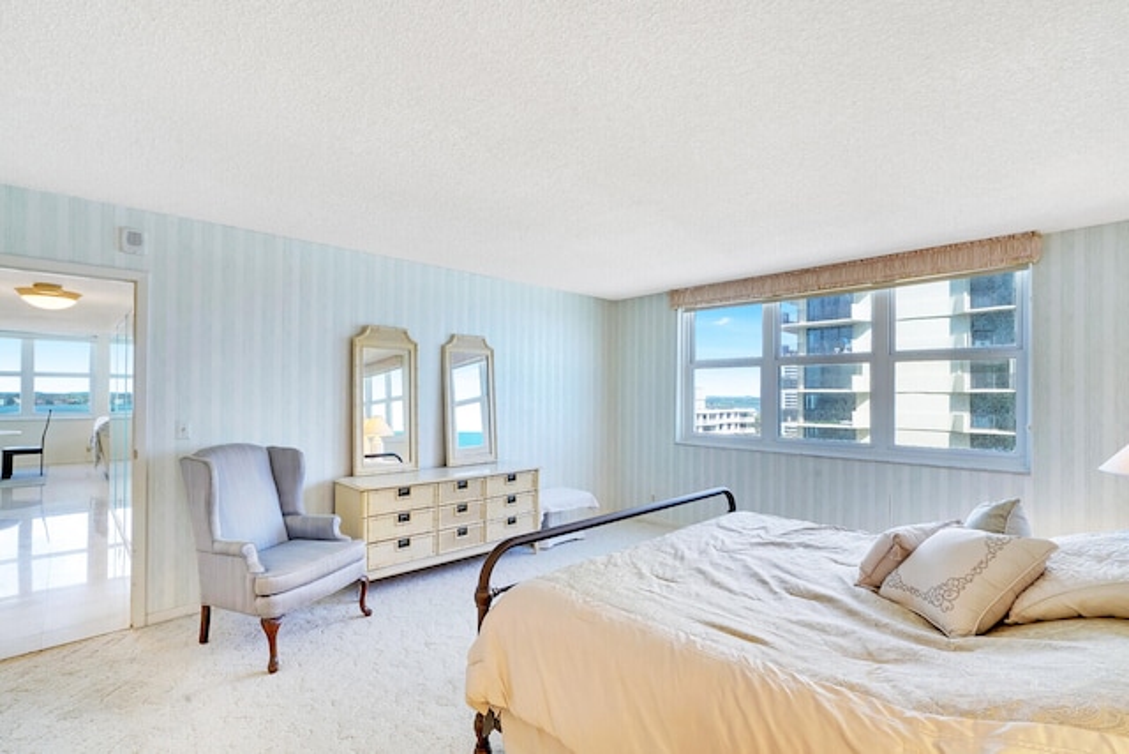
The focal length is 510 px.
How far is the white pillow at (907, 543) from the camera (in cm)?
190.1
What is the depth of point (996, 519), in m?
1.928
